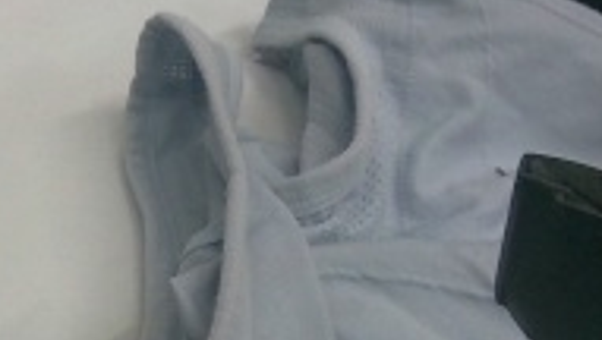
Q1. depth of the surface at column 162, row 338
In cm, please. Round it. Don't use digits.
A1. twenty-one centimetres

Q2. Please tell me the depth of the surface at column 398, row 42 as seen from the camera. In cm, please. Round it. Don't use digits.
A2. thirty centimetres

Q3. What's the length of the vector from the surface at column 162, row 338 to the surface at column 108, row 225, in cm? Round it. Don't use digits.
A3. six centimetres

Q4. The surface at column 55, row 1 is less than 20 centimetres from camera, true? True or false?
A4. false

